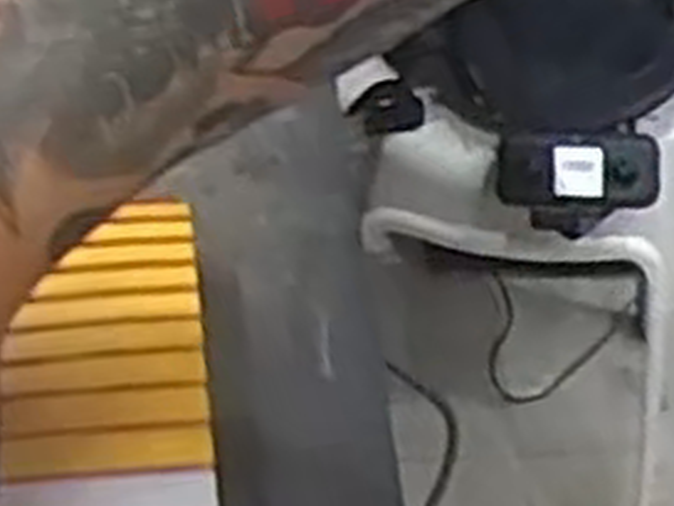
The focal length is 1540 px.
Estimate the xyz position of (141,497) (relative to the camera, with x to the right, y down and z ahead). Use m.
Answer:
(-0.048, 0.060, 0.381)

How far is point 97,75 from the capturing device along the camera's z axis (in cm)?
32.1

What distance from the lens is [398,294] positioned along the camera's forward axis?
63.11 inches

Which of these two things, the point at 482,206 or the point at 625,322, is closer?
the point at 482,206

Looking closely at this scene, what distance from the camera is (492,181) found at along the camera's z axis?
1.042 m

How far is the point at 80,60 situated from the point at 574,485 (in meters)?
1.139

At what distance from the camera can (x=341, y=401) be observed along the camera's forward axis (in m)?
0.444

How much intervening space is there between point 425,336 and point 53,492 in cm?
125.3

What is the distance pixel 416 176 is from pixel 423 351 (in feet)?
1.993

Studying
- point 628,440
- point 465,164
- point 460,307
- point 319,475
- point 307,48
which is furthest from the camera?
point 460,307

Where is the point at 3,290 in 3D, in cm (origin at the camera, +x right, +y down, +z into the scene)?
(-7.5, 0.8, 34.4)

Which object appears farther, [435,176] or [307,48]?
[435,176]

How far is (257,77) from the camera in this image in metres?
0.327

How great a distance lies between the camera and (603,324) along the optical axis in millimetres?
1546

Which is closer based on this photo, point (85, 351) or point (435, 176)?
point (85, 351)

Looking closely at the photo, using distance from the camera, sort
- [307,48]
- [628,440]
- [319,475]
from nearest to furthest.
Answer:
[307,48] < [319,475] < [628,440]

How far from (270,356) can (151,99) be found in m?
0.141

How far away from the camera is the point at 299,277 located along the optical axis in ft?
1.630

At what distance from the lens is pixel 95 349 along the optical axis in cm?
41.9

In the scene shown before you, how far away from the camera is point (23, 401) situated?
0.404 meters

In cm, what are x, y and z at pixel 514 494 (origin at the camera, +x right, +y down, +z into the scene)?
(15.4, 20.9, 136.7)

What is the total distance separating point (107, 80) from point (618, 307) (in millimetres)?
1284

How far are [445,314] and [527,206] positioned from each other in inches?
23.27
